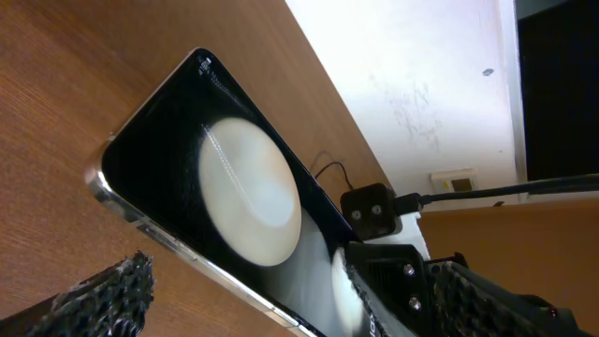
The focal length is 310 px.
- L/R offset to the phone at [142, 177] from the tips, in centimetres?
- Roughly 3.8 cm to the left.
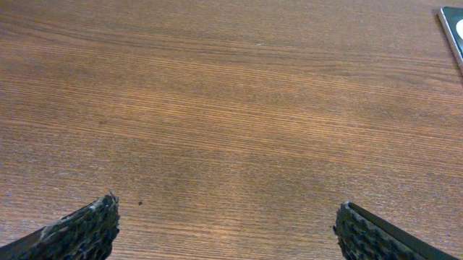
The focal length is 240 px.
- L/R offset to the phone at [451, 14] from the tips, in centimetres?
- Roughly 27.9 cm to the right.
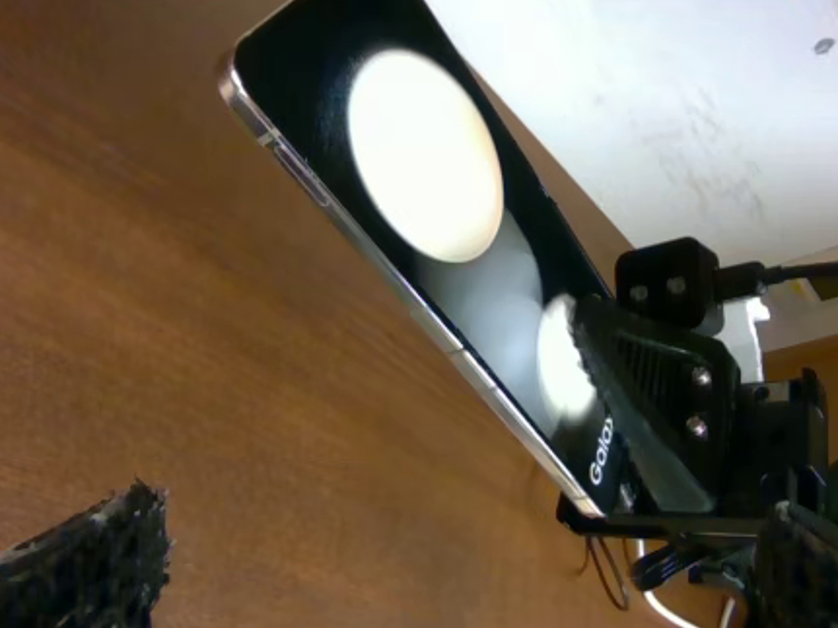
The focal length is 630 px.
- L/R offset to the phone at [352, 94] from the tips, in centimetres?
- Roughly 2.6 cm to the left.
